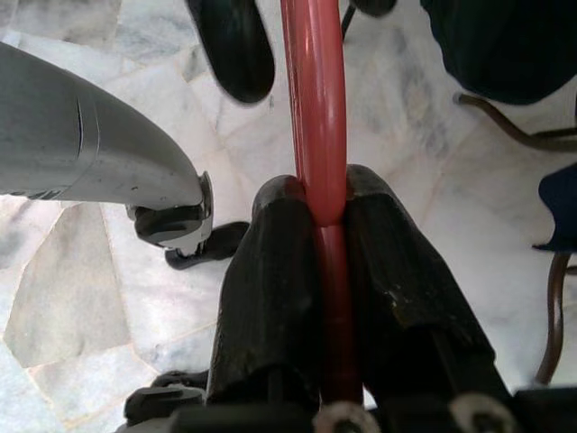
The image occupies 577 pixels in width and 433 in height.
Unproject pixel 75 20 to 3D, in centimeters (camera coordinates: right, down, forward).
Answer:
(-54.8, -48.9, 92.3)

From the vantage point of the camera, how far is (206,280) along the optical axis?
697 mm

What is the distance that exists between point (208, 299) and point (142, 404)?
0.35 m

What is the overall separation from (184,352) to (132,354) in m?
0.10

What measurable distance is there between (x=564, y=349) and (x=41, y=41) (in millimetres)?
1344

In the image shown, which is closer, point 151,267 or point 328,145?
point 328,145

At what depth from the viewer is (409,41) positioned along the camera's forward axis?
969mm

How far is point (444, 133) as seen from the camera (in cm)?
85.7

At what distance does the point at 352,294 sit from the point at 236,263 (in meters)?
0.02

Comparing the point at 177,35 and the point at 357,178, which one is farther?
the point at 177,35

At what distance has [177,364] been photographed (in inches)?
25.82

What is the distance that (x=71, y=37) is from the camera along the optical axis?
0.90 meters

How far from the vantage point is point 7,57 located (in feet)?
0.66

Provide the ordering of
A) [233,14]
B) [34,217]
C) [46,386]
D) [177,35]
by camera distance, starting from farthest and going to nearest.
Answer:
1. [177,35]
2. [34,217]
3. [46,386]
4. [233,14]

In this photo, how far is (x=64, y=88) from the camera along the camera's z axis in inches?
8.85

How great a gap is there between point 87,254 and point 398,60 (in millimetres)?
875

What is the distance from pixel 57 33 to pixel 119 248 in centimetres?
60.4

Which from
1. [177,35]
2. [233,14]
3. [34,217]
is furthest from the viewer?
[177,35]

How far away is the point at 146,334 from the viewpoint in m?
0.68

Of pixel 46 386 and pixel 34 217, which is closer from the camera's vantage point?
pixel 46 386

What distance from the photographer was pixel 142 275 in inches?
27.90

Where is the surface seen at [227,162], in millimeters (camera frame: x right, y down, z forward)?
(-127, -100, 748)

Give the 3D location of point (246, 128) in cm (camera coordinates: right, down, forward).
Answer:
(-9.1, -17.6, 77.0)
